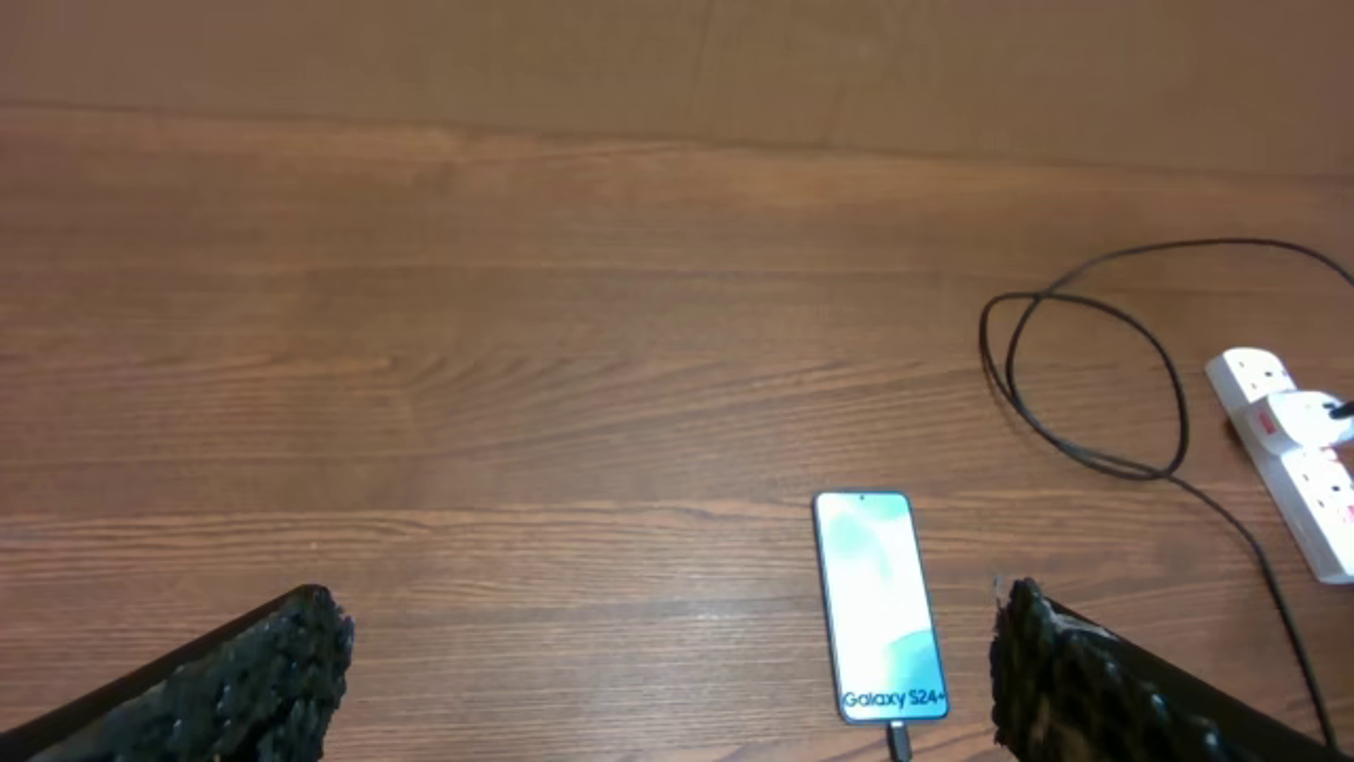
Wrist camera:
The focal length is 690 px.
real length of the phone? Report lengths in mm. -> Looks like 156 mm.
Please tell me the depth of the socket as seen from the camera. Report lengths in mm. -> Depth: 568 mm.
